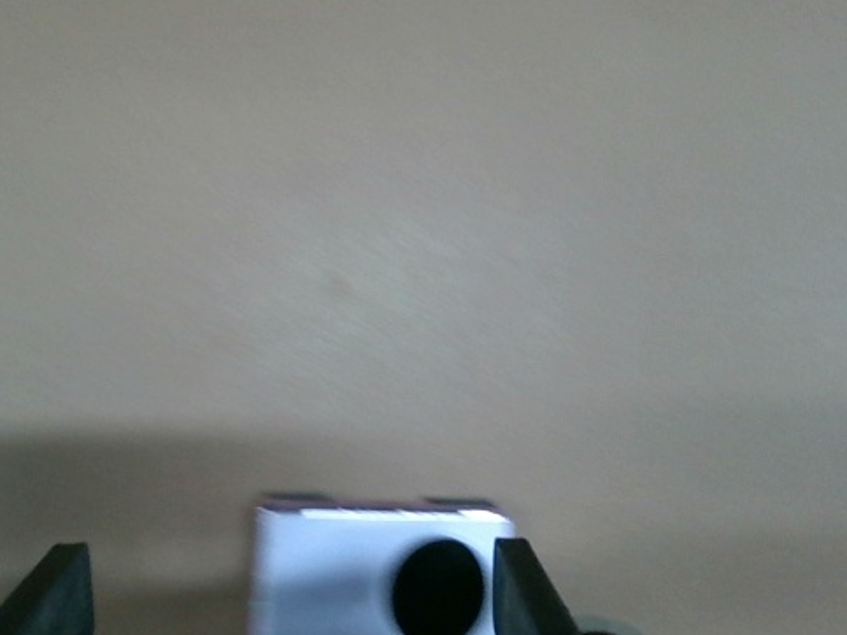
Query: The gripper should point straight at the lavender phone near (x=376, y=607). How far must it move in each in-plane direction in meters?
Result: Right: 0.022 m, down: 0.035 m
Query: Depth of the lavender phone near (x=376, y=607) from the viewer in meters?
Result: 0.204 m
